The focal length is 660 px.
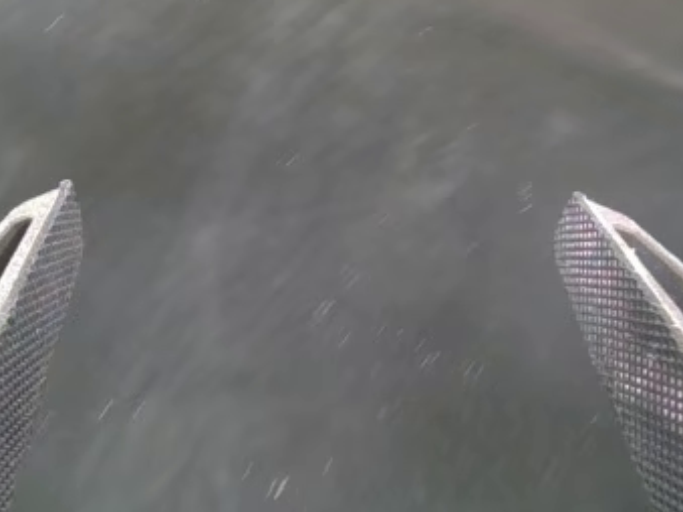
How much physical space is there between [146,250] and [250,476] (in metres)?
0.108

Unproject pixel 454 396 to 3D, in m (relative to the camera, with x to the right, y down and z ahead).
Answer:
(0.047, 0.060, 0.287)

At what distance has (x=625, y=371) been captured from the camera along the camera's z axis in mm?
113

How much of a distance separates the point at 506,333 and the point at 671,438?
0.666 ft

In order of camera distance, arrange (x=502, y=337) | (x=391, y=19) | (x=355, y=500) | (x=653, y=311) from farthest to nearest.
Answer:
(x=391, y=19)
(x=502, y=337)
(x=355, y=500)
(x=653, y=311)

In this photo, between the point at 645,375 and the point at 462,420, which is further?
the point at 462,420

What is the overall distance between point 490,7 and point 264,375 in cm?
23.7

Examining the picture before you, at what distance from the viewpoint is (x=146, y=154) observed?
30.5 cm

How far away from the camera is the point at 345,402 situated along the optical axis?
0.914 feet

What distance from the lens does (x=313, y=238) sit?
0.303m

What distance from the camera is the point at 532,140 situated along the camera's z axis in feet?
1.118

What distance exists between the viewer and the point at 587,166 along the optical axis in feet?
1.115

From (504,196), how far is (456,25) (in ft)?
0.338

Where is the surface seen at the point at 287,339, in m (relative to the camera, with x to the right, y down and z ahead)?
(-0.024, 0.036, 0.284)

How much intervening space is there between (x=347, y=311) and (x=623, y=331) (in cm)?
18.4

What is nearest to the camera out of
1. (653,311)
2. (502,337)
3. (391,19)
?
(653,311)

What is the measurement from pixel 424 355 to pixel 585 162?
13.4cm

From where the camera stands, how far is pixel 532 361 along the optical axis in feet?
0.979

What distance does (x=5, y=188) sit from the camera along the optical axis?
0.941ft

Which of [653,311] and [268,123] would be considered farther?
[268,123]

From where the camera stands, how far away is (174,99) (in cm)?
31.7

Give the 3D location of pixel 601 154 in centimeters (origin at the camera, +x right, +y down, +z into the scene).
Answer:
(13.0, -5.1, 34.4)

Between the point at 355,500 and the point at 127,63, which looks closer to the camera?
the point at 355,500
